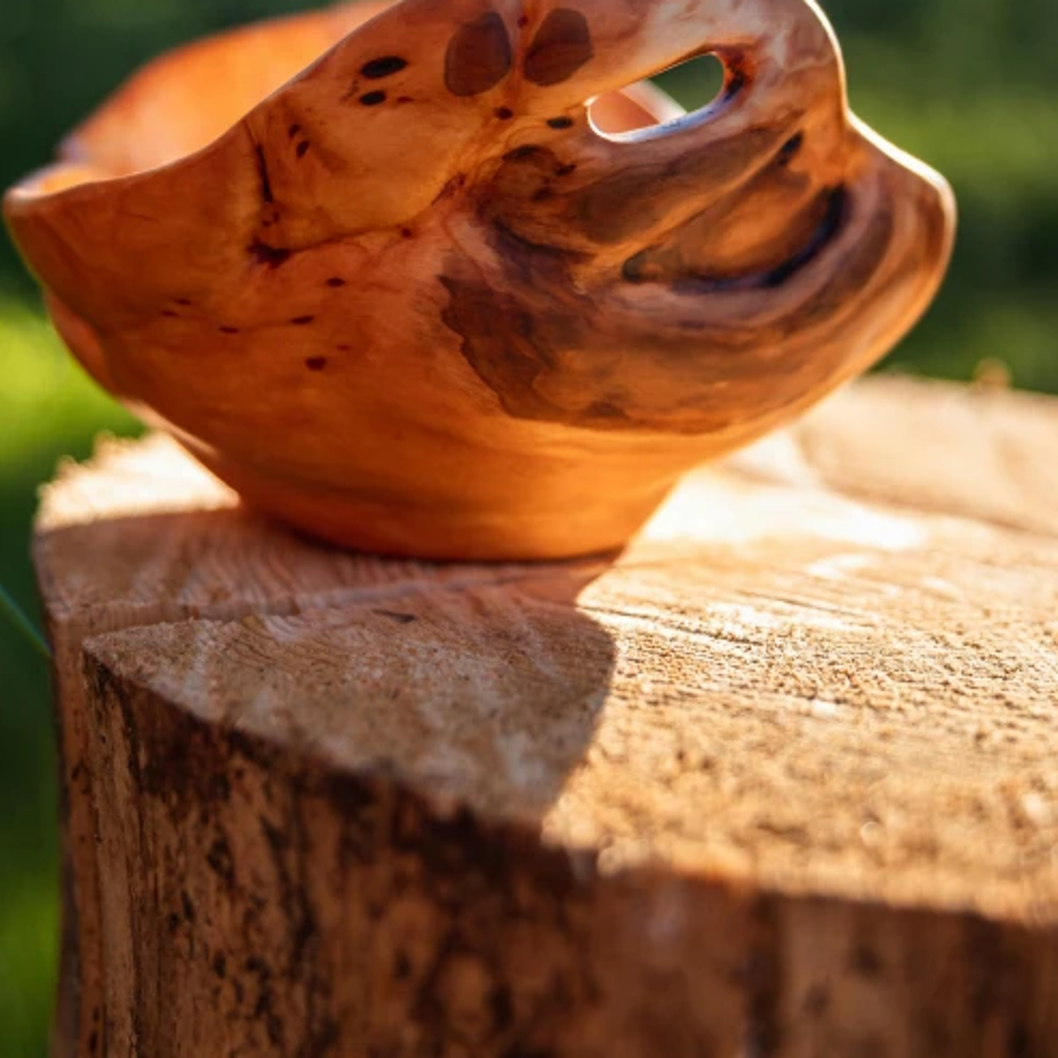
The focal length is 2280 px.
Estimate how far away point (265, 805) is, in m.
0.344
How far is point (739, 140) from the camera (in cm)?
38.0
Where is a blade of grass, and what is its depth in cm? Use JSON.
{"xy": [11, 608], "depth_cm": 43.5}
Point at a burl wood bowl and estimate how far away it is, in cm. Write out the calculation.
Position in the image: (488, 245)
Edges: (50, 297), (945, 194)
Size in pixels = √((945 − 50)² + (297 − 194)²) = 901 px
Physical size ≈ 15.2 cm
Distance = focal length × physical size / size in pixels = 2280 × 15.2 / 901 = 38.5 cm
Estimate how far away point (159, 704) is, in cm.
35.7
